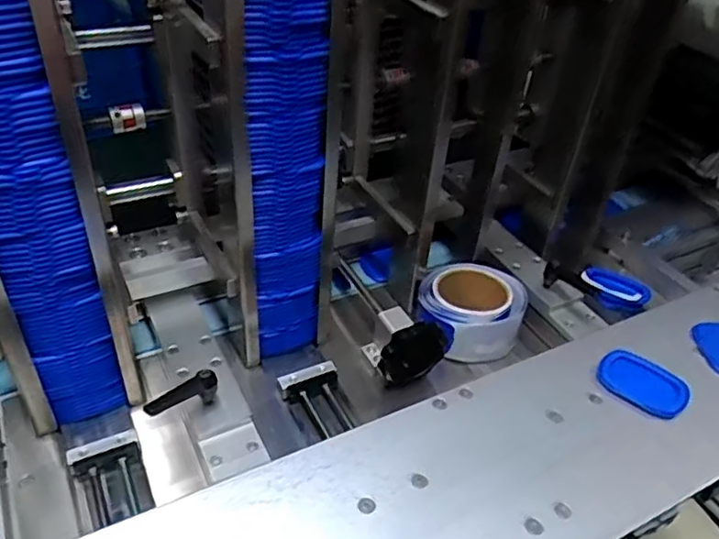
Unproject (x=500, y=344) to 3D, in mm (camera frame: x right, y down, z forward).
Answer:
(154, 82, 678)

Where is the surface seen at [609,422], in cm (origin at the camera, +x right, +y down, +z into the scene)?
(23.3, 14.2, 57.9)

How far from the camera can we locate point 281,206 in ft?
1.76

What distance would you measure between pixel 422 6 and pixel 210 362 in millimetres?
371

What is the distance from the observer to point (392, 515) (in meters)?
0.48

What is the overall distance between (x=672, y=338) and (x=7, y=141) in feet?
2.24

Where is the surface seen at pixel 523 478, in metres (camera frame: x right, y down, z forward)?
(0.138, 0.176, 0.523)

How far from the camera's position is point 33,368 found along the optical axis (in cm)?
51.8

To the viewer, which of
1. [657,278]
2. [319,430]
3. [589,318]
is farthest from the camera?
[657,278]

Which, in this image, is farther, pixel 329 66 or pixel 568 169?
pixel 568 169

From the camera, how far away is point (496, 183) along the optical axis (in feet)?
2.16

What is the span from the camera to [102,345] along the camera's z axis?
544mm

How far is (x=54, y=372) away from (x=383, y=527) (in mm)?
305

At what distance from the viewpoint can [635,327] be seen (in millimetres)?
718

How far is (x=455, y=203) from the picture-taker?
756mm

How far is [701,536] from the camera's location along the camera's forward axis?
127.0 centimetres

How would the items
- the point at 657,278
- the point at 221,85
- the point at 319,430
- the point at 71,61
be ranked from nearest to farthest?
the point at 71,61 → the point at 221,85 → the point at 319,430 → the point at 657,278

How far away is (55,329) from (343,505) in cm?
27.3

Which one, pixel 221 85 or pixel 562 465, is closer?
pixel 221 85

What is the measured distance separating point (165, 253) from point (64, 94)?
291mm

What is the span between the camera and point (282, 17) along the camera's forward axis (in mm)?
437

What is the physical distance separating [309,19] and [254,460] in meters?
0.35
